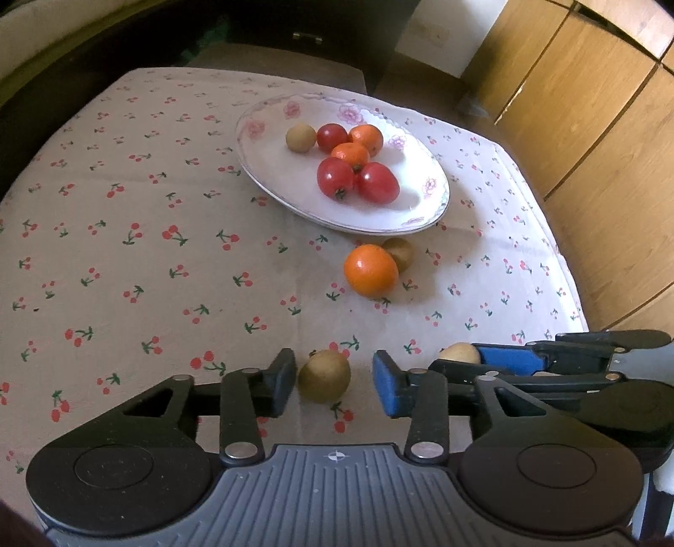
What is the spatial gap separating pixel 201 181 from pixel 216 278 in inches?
3.45

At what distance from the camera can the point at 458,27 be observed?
3.142 feet

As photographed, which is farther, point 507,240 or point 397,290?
point 507,240

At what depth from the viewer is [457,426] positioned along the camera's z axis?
0.578ft

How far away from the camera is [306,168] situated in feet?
0.823

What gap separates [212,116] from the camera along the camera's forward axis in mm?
266

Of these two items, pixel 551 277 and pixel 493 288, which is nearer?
pixel 493 288

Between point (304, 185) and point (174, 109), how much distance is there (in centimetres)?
17.6

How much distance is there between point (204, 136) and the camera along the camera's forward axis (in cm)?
24.6

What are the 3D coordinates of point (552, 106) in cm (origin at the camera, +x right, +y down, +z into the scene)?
(67.2, -55.5, 68.7)

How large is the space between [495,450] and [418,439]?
0.060ft

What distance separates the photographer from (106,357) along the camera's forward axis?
5.31 inches

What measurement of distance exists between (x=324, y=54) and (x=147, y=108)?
2.647 feet

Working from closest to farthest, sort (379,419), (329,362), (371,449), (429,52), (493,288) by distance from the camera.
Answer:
(371,449)
(329,362)
(379,419)
(493,288)
(429,52)

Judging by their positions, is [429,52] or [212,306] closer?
[212,306]

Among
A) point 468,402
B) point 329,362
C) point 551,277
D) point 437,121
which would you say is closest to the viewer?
point 468,402

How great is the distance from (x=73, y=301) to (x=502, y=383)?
0.219 metres

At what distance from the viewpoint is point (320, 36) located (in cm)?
75.6

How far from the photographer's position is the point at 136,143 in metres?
0.216

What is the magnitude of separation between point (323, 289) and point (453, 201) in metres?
0.187

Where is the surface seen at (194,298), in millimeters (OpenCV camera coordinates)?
(-83, 8, 172)

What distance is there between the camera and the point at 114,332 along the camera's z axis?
14.3cm

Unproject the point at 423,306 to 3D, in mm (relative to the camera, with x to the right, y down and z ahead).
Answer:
(63, 16, 223)
